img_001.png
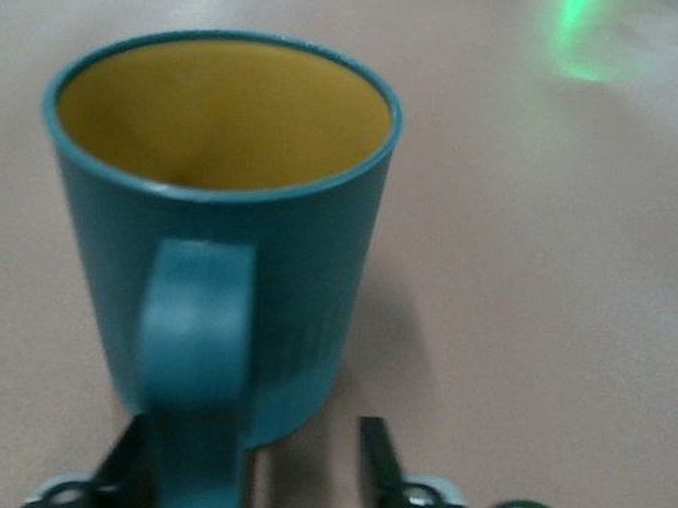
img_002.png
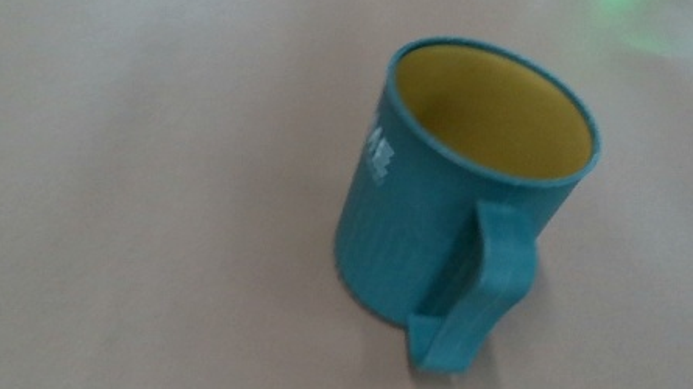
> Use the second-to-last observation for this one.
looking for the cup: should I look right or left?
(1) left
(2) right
1
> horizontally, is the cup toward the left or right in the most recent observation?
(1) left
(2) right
2
